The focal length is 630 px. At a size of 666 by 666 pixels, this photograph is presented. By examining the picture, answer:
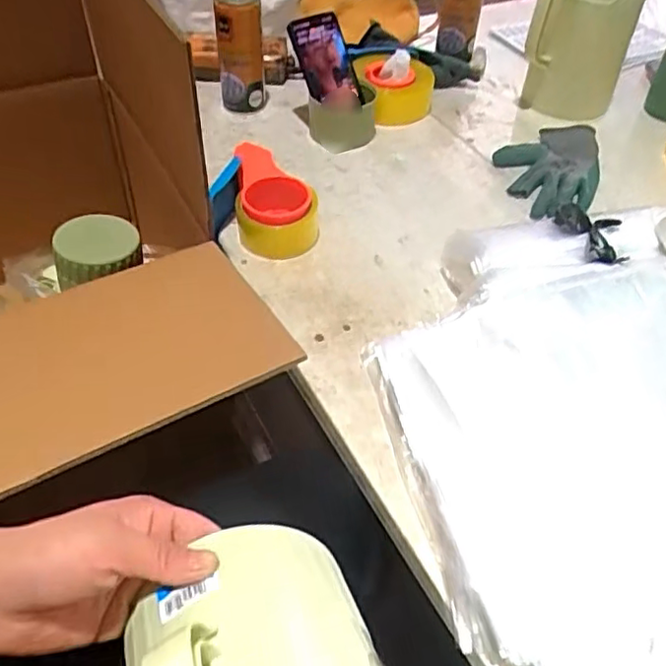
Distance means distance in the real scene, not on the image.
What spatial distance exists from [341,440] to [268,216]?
0.273 meters

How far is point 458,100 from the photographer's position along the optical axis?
3.274 feet

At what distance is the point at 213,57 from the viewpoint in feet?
3.130

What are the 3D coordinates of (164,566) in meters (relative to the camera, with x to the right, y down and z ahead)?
(-0.087, 0.120, 0.325)

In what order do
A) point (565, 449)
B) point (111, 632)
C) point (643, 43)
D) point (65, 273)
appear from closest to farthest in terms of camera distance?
point (111, 632) < point (565, 449) < point (65, 273) < point (643, 43)

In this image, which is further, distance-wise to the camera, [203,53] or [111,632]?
[203,53]

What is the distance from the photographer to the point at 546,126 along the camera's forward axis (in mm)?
927

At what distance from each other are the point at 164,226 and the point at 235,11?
50.6cm

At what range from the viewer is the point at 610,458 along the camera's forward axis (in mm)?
476

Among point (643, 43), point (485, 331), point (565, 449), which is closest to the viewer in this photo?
point (565, 449)

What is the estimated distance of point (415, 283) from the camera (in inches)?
27.60

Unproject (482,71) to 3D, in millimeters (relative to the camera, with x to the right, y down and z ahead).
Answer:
(249, -436, 1054)

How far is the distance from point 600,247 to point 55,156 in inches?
34.24

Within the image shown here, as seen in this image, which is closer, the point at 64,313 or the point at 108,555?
the point at 108,555

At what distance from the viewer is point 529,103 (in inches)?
38.36

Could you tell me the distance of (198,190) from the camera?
43.46 inches

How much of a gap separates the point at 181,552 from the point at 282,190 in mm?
458

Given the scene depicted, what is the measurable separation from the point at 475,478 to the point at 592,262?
28.5 cm

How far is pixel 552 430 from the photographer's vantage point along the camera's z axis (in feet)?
1.646

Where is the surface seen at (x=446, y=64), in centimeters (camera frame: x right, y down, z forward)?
(17.9, -42.1, 99.3)

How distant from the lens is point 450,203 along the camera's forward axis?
0.815m

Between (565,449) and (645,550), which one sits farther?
(565,449)

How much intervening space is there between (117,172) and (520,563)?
94.7cm
